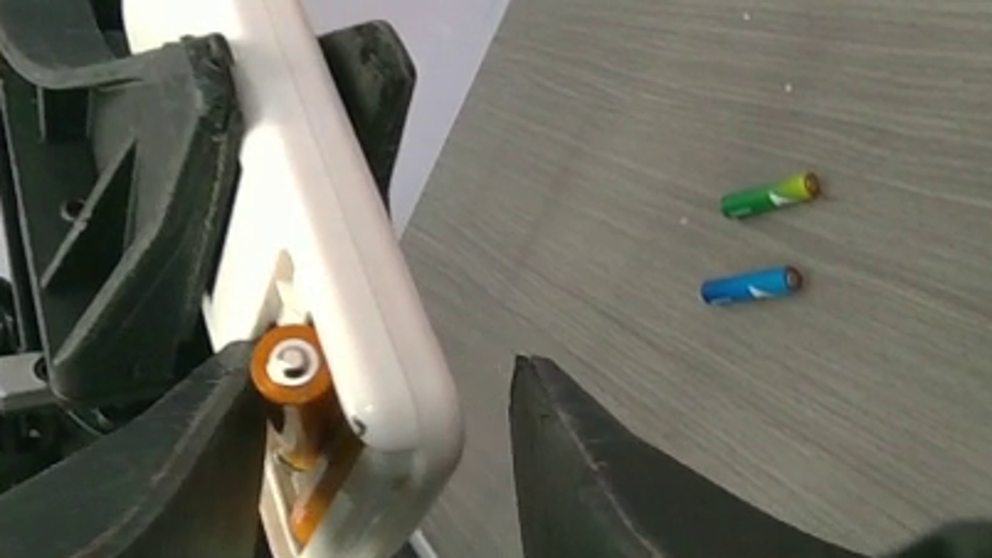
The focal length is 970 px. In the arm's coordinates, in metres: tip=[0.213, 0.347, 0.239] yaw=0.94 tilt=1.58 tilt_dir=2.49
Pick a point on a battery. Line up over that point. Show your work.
Battery: pixel (766, 282)
Where the gripper would land: (387, 372)
Error right in the image: about -0.060 m (measured parallel to the ground, though from here the point appears right of the landing spot)
Error up in the image: about 0.152 m
Image right, in the arm's axes = (cos(yaw), sin(yaw)) = (cos(0.94), sin(0.94)) = (0.590, 0.808)
Image up, in the arm's axes = (-sin(yaw), cos(yaw)) = (-0.808, 0.590)
Move = error right * image right + error up * image up = -0.060 * (0.590, 0.808) + 0.152 * (-0.808, 0.590) = (-0.158, 0.041) m
Goal = tip + move = (0.213, 0.347) + (-0.158, 0.041) = (0.055, 0.388) m
Distance to move = sqrt((-0.158)^2 + 0.041^2) = 0.163 m
Lined up before the move (within 0.02 m)? 0.163 >= 0.02, so no
